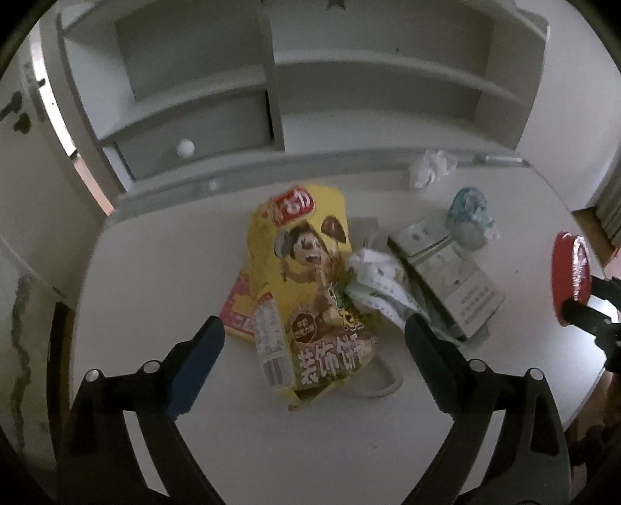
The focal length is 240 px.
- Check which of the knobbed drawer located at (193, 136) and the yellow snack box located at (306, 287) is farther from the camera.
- The knobbed drawer
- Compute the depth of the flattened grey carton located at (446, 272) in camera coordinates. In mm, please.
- Approx. 165 mm
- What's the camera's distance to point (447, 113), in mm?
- Approx. 418 mm
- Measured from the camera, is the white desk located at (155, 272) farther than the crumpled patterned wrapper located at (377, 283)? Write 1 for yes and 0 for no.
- 1
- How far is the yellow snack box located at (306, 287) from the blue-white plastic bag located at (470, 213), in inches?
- Approx. 7 in
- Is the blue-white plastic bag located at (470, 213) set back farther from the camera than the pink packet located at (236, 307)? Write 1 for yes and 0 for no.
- 1
